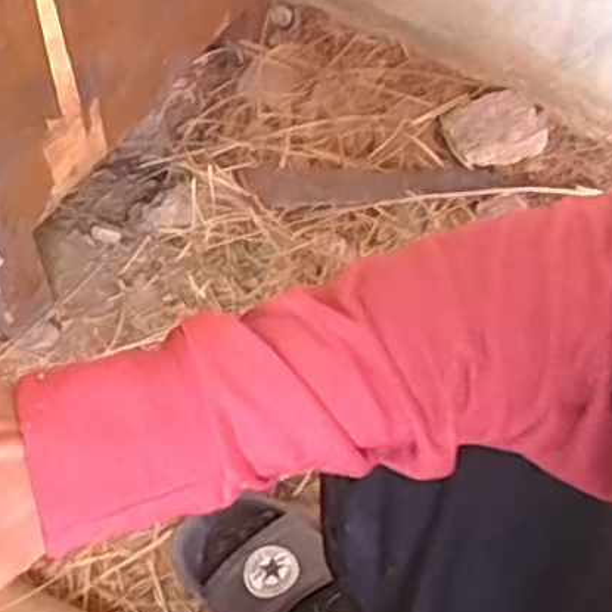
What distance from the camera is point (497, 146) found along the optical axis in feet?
3.21

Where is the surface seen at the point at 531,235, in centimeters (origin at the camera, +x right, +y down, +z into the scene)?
(7.9, -2.5, 31.2)

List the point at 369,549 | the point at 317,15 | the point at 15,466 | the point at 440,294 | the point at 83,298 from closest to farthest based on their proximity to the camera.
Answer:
the point at 15,466 < the point at 440,294 < the point at 369,549 < the point at 83,298 < the point at 317,15

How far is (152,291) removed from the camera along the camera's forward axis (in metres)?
0.91

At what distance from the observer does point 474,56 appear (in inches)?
39.46

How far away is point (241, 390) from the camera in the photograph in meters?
0.29

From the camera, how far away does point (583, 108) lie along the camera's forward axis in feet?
3.17

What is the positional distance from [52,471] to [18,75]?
0.49 meters

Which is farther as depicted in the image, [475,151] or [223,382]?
[475,151]

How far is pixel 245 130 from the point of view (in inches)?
39.91

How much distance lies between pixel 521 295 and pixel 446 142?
0.71 metres

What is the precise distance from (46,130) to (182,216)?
0.23m

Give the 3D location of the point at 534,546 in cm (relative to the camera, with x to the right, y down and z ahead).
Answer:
(9.0, 9.5, 35.6)

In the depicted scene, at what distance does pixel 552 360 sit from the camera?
0.30 metres

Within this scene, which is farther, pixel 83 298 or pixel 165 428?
pixel 83 298

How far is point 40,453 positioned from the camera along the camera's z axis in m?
0.28

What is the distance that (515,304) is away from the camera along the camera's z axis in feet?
0.98

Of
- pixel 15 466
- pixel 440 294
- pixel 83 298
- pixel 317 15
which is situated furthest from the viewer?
pixel 317 15

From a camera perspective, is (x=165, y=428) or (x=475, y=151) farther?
(x=475, y=151)

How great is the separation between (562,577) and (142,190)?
757 millimetres

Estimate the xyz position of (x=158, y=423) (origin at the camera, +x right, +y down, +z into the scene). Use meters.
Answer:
(-0.047, 0.037, 0.284)

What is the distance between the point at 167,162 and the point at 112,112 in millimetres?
200

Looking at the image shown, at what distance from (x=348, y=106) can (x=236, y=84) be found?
0.448 ft
